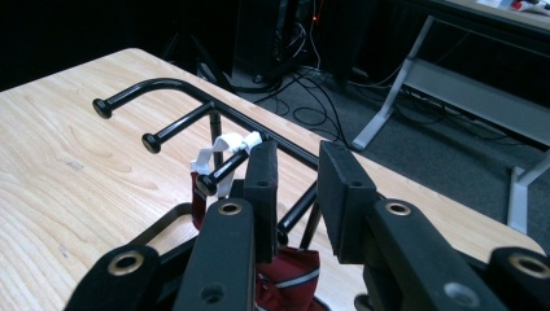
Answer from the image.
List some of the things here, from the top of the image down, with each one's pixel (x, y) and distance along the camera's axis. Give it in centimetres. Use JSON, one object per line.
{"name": "grey metal desk", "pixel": [497, 106], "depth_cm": 127.2}
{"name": "white strap", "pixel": [232, 143], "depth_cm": 16.4}
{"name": "dark red fabric bag", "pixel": [288, 283], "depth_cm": 21.4}

